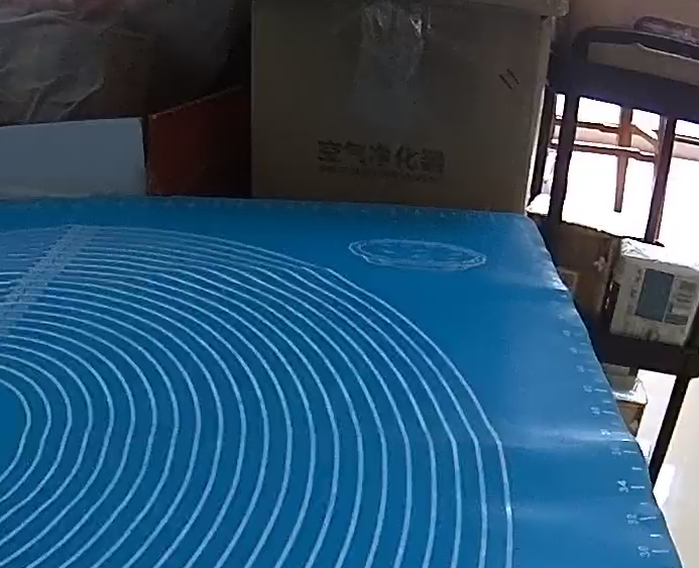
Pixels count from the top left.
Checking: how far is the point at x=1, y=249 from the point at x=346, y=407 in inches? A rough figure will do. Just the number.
12
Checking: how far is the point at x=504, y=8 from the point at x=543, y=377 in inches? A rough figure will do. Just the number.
11
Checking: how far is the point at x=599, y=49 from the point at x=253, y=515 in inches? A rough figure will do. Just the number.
20
